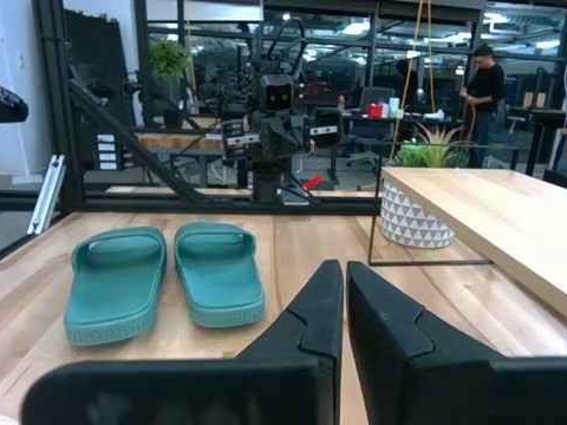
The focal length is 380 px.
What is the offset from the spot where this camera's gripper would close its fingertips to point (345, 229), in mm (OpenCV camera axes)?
(95, 13, 590)

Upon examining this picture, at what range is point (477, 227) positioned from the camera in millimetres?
297

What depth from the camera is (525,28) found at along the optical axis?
4.54m

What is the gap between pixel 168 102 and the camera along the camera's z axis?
2.13 m

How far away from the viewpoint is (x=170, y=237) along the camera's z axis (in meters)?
0.65

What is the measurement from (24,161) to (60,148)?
3.62 m

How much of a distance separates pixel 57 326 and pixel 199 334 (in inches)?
5.75

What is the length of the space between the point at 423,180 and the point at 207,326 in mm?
297

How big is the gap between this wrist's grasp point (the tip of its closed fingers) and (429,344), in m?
0.05

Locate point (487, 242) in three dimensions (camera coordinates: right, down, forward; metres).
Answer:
(0.149, 0.022, 0.269)

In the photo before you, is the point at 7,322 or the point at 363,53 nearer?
the point at 7,322

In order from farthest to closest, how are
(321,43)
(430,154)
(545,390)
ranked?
(321,43) → (430,154) → (545,390)

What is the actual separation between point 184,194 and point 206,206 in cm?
4.7

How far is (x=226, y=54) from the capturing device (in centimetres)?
435.6

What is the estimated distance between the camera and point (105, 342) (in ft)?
1.27

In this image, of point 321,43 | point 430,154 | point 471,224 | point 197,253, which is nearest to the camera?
point 471,224

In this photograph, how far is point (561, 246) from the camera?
0.26 meters

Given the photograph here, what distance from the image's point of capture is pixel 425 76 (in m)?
4.69

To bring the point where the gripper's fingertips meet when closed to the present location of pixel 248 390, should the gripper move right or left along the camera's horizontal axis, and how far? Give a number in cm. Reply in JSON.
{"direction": "left", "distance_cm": 2.3}

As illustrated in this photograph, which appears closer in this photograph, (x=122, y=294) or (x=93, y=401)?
(x=93, y=401)

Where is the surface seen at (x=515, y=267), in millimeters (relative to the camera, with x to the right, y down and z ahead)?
(150, 36, 237)

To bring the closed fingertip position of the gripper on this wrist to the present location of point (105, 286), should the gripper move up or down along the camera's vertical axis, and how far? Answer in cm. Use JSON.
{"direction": "down", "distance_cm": 6.4}

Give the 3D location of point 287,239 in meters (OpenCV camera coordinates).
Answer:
(0.008, 0.045, 0.652)

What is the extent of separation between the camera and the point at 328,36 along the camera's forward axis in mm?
4543

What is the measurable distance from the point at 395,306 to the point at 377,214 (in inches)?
28.35

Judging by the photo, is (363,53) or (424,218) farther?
(363,53)

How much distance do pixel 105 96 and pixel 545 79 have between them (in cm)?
404.3
